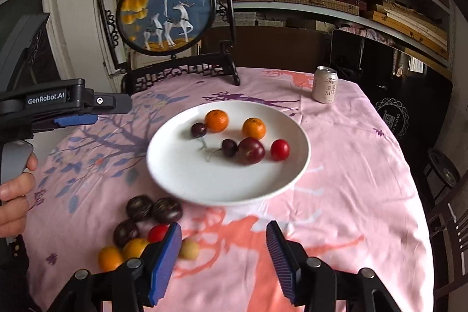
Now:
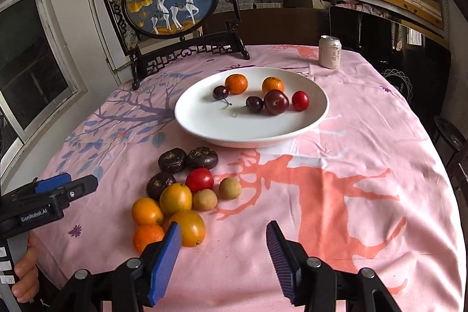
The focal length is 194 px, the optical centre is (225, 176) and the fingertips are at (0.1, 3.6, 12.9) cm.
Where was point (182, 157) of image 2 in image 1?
[148, 206]
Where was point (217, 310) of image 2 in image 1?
out of view
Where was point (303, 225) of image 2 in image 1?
[254, 295]
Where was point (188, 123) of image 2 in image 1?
[158, 166]
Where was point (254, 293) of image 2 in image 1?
out of view
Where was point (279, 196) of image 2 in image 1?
[236, 261]
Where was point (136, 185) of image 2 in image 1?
[106, 224]
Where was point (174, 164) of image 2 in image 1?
[140, 214]
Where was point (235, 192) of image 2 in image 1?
[193, 254]
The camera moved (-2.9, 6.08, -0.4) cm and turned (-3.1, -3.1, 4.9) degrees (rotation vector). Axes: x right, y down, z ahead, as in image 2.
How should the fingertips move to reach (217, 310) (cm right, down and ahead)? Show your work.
Same point in image 1: out of view, so can't triangulate
Depth by eye ≈ 13.6 cm
Right of the camera ≈ -0.7 cm
Down from the camera ≈ 11.4 cm
From the fingertips = (right, down, depth) − fingertips = (-0.7, 11.4, 13.6) − (0.1, 3.6, 12.9) = (-0.8, 7.8, 0.7) cm
If I closed now, would that point be between the fingertips? no
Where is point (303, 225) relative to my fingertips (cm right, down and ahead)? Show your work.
Same point in image 1: (254, 295)
Lens distortion: too large to triangulate
Depth by eye ≈ 18.0 cm
Right of the camera ≈ 7.9 cm
Down from the camera ≈ 5.0 cm
From the fingertips = (right, down, depth) − fingertips = (7.9, 5.0, 18.0) − (0.1, 3.6, 12.9) = (7.8, 1.4, 5.1) cm
If I closed now, would that point be between the fingertips? no
